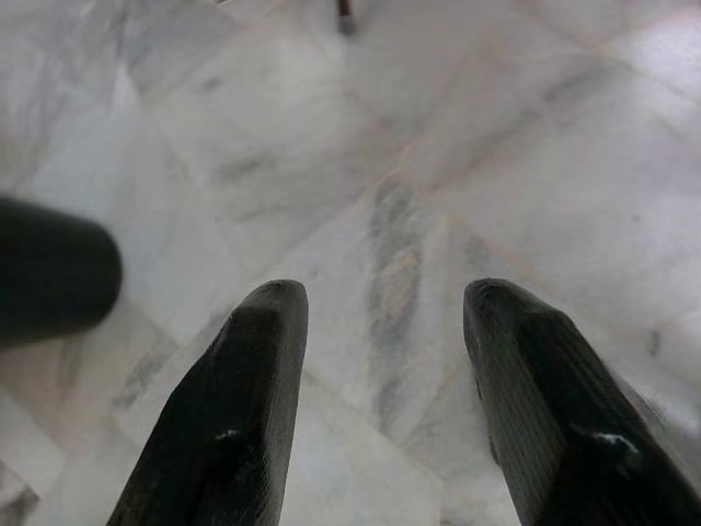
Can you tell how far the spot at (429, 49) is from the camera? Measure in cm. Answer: approximately 73.9cm
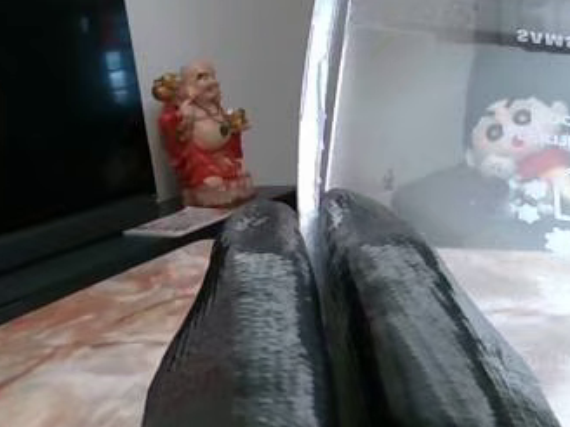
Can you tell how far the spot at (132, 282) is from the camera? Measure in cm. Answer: approximately 87.5cm
